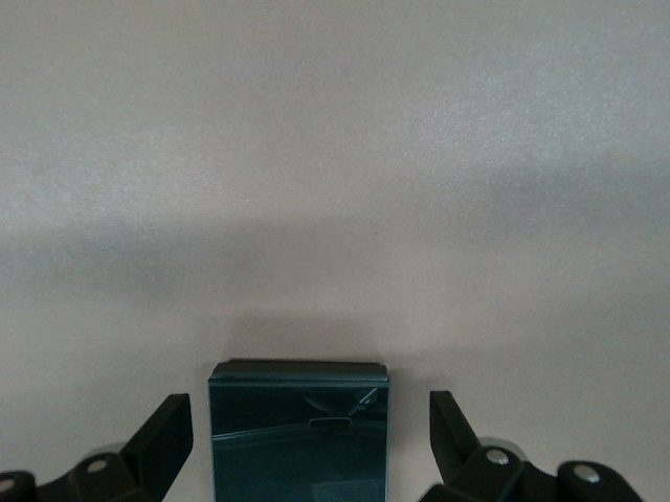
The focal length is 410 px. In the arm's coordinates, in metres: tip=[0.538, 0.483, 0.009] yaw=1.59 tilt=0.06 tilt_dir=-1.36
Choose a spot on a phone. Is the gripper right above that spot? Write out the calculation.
Phone: at (299, 429)
Going straight down, the gripper lands at: (310, 399)
Offset right in the image ≈ -0.003 m
Offset up in the image ≈ -0.009 m
Image right, in the arm's axes = (cos(yaw), sin(yaw)) = (cos(1.59), sin(1.59)) = (-0.019, 1.000)
Image up, in the arm's axes = (-sin(yaw), cos(yaw)) = (-1.000, -0.019)
Move = offset right · image right + offset up · image up = -0.003 · (-0.019, 1.000) + (-0.009) · (-1.000, -0.019) = (0.009, -0.003) m
Target = tip + move = (0.538, 0.483) + (0.009, -0.003) = (0.547, 0.480) m
Length of the move = √(0.009² + (-0.003)²) = 0.009 m
Lined up (within 0.02 m)? 0.009 < 0.02, so yes
